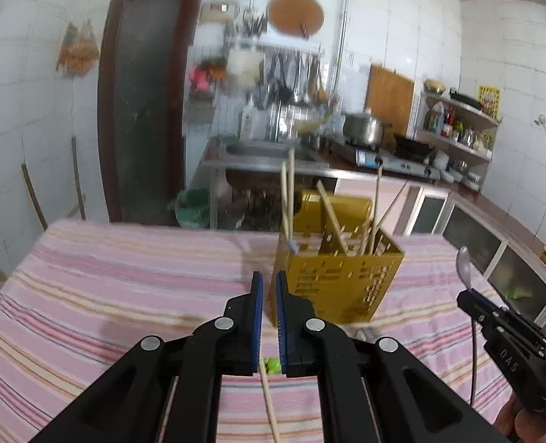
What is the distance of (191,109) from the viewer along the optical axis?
1273 mm

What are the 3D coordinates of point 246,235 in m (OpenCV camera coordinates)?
(-0.053, 0.027, 0.477)

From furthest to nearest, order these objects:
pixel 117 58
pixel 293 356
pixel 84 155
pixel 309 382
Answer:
pixel 84 155 > pixel 117 58 > pixel 309 382 > pixel 293 356

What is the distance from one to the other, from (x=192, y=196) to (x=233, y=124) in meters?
0.525

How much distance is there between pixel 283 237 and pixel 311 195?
2.57 inches

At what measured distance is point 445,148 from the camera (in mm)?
1644

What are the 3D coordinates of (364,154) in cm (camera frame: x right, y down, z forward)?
(46.3, -33.8, 110.4)

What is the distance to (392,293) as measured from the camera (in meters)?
0.372

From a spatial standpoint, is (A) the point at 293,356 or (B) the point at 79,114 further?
(B) the point at 79,114

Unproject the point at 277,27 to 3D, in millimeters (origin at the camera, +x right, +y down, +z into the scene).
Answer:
(36, -1185, 1080)

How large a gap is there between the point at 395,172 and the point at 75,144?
6.896ft

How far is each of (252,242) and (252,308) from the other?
1.226 ft

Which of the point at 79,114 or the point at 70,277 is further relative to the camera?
the point at 79,114

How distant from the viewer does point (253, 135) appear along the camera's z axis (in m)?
1.386

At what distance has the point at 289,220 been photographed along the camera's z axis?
28.3 centimetres

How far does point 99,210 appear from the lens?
147.2 cm

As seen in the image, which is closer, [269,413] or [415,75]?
[269,413]

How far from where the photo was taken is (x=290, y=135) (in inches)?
55.61

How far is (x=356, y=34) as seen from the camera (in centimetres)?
116.2

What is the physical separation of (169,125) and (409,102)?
175.4 centimetres

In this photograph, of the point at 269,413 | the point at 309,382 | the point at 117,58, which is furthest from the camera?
the point at 117,58

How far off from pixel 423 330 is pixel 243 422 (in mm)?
303

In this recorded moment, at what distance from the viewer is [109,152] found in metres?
1.297
